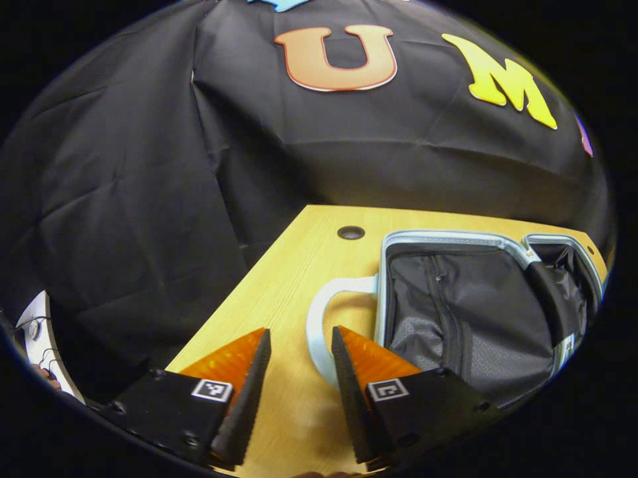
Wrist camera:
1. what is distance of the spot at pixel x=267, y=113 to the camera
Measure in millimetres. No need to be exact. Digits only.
418
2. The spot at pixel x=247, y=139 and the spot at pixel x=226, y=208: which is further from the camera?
spot at pixel x=226, y=208
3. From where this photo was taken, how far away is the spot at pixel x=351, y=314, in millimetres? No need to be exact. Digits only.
213
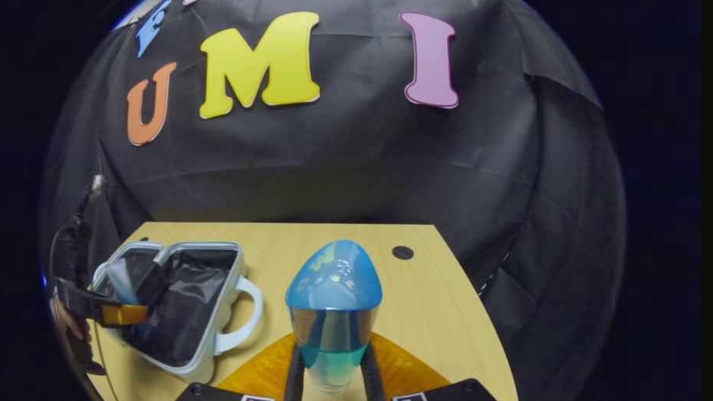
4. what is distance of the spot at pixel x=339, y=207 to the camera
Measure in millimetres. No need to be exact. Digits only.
789
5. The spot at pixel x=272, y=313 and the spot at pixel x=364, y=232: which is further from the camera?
spot at pixel x=364, y=232
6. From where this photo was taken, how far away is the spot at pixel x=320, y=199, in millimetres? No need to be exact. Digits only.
774
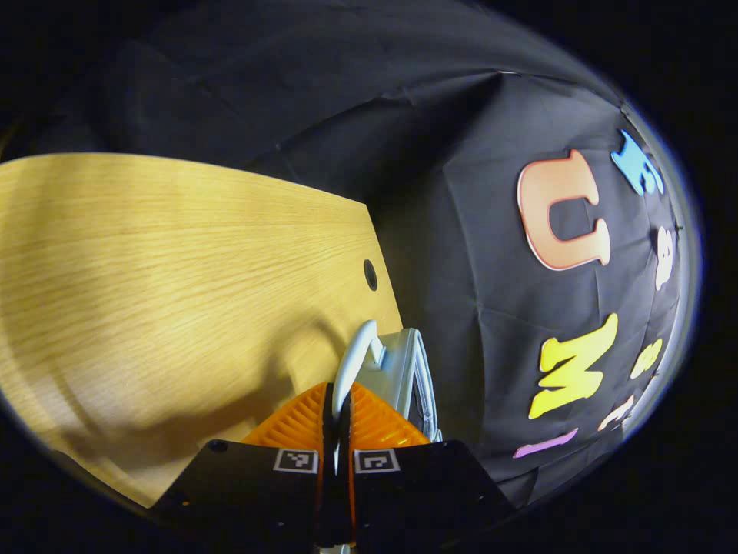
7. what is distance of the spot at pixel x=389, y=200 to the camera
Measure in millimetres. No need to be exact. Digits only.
484
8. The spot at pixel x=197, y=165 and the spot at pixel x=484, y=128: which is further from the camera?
spot at pixel x=484, y=128
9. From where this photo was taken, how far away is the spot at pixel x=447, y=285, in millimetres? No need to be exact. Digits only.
493
